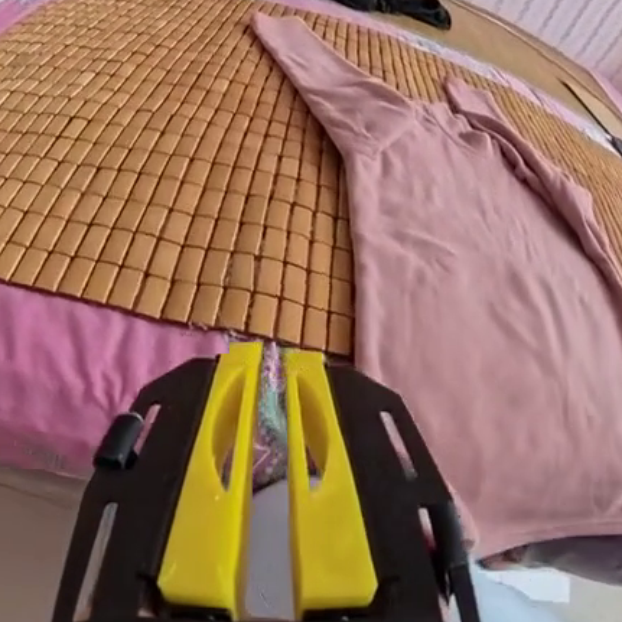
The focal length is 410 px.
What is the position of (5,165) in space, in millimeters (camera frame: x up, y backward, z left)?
(177, -373, 347)

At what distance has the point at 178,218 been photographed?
1.296ft

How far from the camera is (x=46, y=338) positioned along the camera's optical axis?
0.301 metres

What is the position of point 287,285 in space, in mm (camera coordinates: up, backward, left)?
(25, -383, 22)

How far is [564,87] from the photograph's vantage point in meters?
1.197

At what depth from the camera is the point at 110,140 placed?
0.433 meters

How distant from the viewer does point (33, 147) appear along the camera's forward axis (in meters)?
0.396

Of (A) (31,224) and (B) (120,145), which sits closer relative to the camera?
(A) (31,224)

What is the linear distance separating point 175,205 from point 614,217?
874 mm

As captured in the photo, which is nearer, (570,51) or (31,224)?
(31,224)

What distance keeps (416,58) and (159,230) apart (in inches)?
30.61

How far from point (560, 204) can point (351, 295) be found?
453mm

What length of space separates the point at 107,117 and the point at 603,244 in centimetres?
77.3

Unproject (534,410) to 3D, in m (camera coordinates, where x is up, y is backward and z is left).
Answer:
(-0.102, -0.397, -0.243)

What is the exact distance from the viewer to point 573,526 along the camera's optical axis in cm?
38.1

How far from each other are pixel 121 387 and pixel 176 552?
27.4 centimetres

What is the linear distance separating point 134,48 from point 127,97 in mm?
167

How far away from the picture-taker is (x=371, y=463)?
8.2cm

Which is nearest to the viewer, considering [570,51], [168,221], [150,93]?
[168,221]

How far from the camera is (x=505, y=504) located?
0.356m

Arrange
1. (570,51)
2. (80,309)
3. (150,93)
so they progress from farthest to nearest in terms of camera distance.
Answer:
(570,51)
(150,93)
(80,309)

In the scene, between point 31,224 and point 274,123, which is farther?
point 274,123

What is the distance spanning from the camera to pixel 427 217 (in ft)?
1.583
